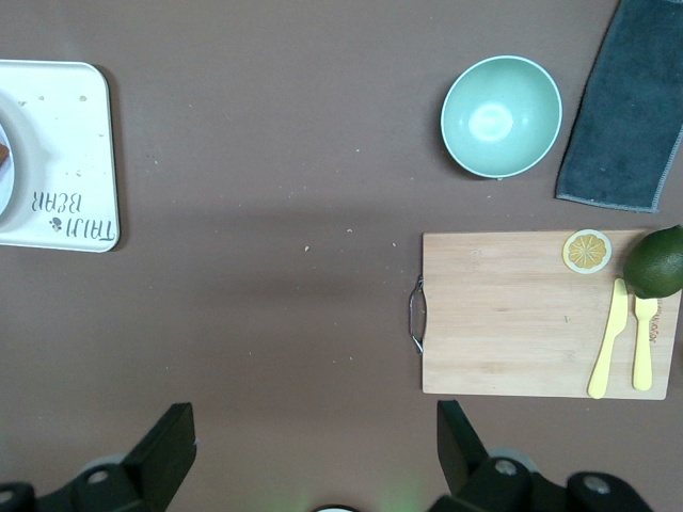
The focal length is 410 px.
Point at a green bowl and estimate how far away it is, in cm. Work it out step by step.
Position in the image: (502, 114)
Edges: (460, 76), (542, 157)
Size in pixels = √((542 − 460)² + (157 − 76)²) = 115 px
True size ≈ 13.3 cm
Depth = focal length × true size / size in pixels = 410 × 13.3 / 115 = 47.4 cm
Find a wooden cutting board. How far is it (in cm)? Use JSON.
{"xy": [515, 324], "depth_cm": 56.1}
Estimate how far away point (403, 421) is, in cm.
63.0
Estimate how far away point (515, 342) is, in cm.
56.8
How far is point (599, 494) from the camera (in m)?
0.09
